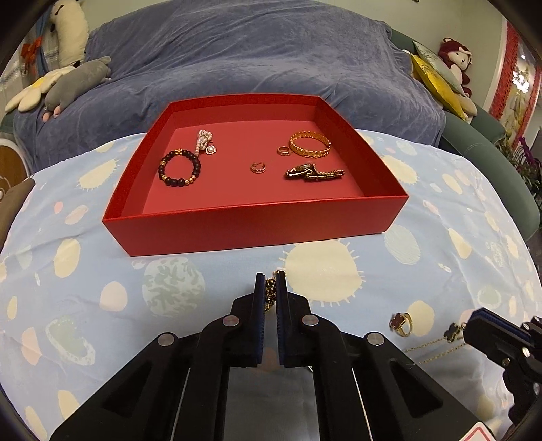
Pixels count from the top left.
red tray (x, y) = (237, 227)
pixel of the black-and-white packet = Not found
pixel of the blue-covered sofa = (271, 51)
